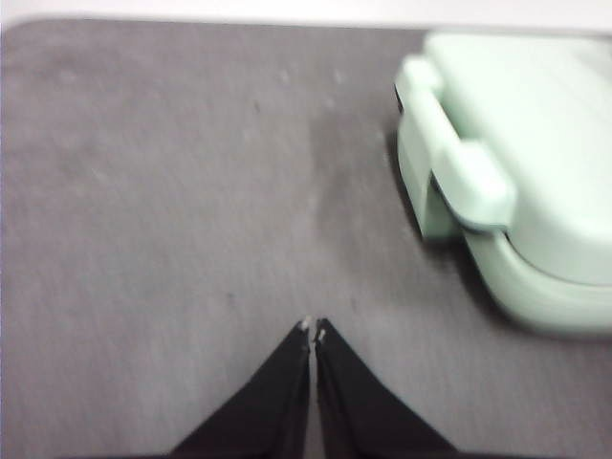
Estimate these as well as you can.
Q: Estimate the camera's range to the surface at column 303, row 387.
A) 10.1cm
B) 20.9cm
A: A
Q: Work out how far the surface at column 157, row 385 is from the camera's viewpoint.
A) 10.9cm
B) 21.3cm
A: B
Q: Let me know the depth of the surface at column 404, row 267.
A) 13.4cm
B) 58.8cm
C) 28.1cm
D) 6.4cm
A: C
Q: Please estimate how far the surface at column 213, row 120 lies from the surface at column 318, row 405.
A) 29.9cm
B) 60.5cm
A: A
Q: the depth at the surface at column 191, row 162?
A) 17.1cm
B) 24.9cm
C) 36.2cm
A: C
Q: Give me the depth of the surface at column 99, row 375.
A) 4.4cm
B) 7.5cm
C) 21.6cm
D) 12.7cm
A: C
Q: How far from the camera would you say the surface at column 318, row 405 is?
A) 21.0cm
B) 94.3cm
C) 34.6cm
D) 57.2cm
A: A
